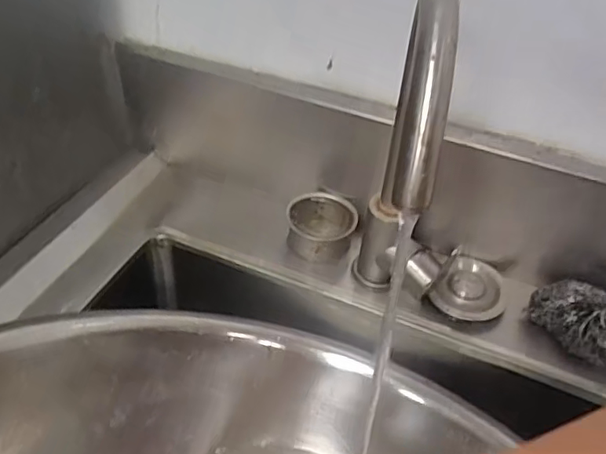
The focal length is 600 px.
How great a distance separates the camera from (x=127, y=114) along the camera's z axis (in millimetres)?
700

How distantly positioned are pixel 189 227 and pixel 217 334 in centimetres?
16.2

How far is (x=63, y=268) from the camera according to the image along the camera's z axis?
620mm

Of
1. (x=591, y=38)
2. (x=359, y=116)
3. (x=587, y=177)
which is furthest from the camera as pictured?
(x=359, y=116)

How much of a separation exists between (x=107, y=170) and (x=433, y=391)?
0.45m

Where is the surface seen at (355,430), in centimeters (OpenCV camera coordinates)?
(5.5, 21.1, 62.7)

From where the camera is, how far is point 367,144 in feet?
2.04

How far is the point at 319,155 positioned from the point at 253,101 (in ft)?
0.30

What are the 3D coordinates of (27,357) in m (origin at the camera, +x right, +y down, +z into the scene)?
(-0.238, 0.114, 0.531)

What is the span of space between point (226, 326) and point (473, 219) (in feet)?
0.92

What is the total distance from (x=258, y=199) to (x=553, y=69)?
0.35 m

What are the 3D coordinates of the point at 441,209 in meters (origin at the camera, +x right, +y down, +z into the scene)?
(0.145, -0.018, 0.627)

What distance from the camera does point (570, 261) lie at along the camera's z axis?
2.019 ft

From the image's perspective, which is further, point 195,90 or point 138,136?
point 138,136

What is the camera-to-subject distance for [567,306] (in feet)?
1.87

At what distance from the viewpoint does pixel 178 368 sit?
2.046ft

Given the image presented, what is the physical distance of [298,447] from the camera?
640 mm

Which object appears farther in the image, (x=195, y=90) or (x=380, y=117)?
(x=195, y=90)

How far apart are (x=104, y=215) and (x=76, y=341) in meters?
0.19

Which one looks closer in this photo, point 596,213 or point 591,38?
point 591,38

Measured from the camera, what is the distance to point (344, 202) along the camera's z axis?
67.4cm

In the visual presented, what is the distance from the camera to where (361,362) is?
0.63 m

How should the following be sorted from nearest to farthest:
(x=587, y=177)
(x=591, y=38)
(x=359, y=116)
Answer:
(x=591, y=38)
(x=587, y=177)
(x=359, y=116)
